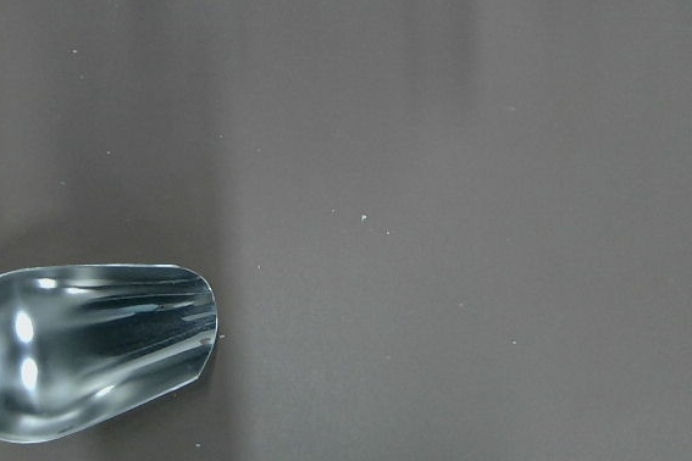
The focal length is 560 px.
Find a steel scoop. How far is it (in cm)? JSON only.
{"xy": [83, 344], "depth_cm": 33.4}
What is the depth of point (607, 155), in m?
0.340
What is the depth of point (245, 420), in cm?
35.2
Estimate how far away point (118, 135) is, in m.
0.344
